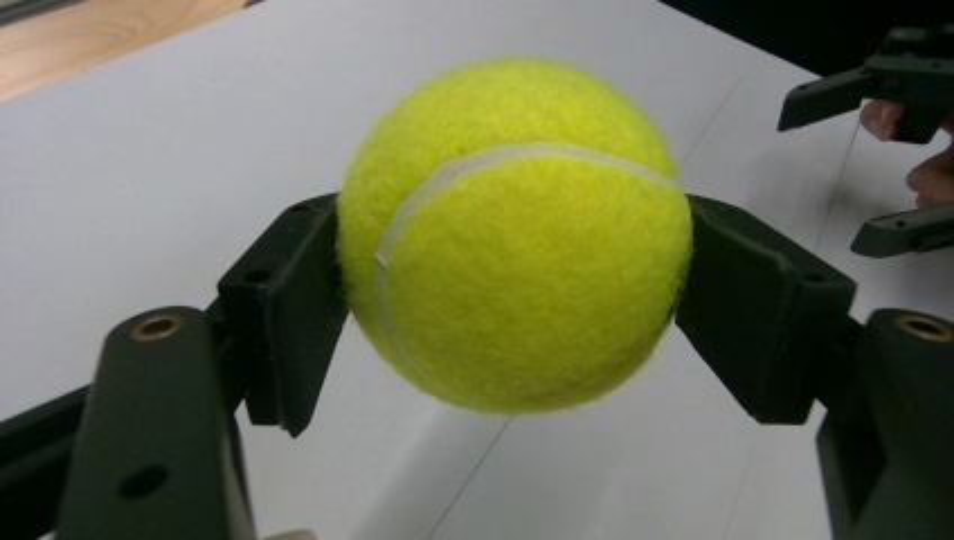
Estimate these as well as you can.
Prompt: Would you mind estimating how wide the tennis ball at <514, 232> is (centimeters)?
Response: Approximately 6.5 cm.

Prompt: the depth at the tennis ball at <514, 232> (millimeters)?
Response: It's about 77 mm away.

